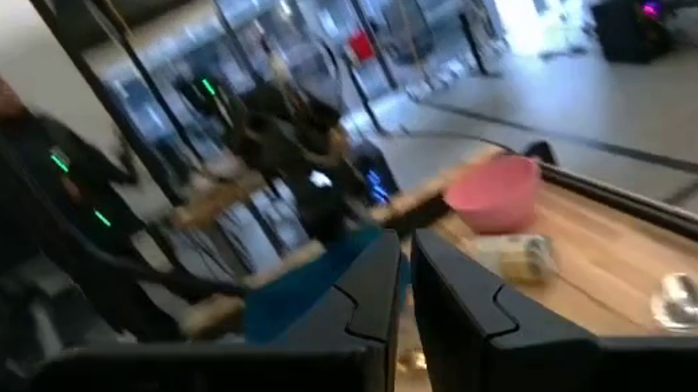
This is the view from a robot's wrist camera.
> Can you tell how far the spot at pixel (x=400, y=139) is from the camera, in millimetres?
~4006 millimetres.
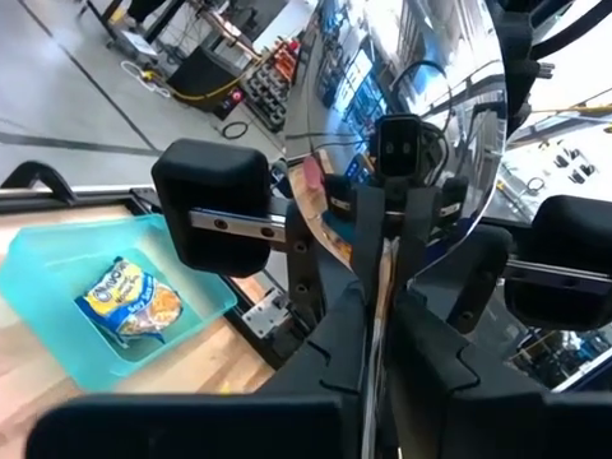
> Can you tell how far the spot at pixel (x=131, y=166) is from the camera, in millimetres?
~2709 millimetres.
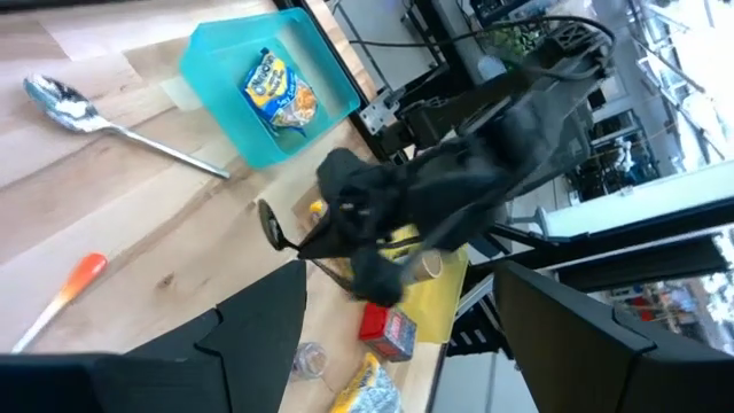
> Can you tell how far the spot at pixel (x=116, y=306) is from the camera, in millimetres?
~328 millimetres.
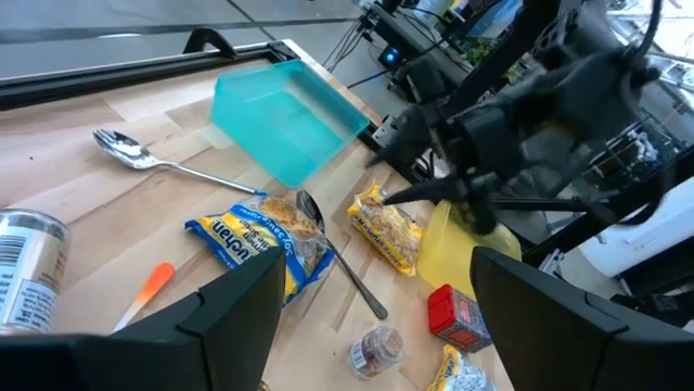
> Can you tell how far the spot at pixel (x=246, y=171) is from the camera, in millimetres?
~488 millimetres.
